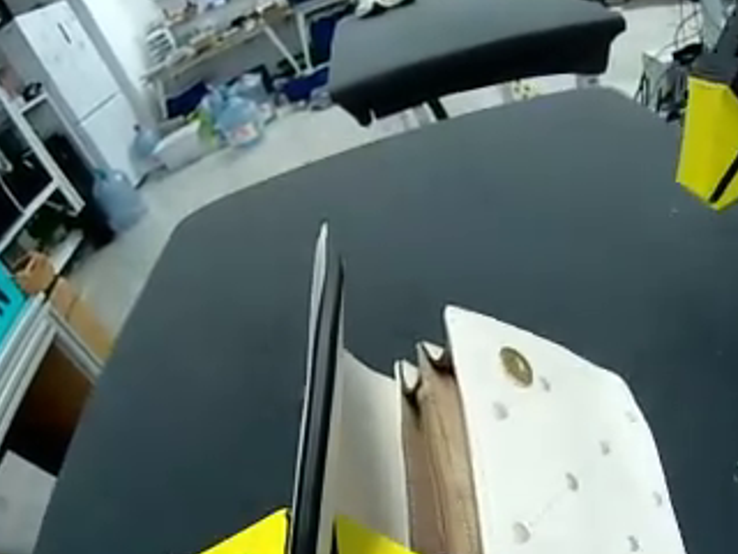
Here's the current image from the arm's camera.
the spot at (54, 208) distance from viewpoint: 3190 millimetres
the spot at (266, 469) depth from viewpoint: 317 millimetres
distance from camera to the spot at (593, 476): 167 millimetres
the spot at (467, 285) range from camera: 394 millimetres
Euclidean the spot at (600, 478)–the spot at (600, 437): 25 millimetres
